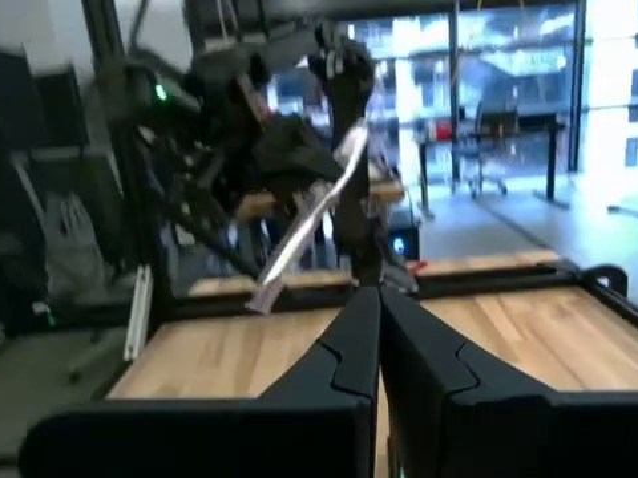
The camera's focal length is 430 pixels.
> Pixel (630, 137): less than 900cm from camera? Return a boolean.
True
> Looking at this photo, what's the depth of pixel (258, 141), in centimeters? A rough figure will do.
Around 40cm.
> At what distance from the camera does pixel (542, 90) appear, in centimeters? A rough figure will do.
Roughly 428cm.
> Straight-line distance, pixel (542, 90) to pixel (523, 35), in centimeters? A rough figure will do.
The distance is about 59cm.
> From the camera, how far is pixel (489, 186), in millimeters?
Approximately 4533mm.
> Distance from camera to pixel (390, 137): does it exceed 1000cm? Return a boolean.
False
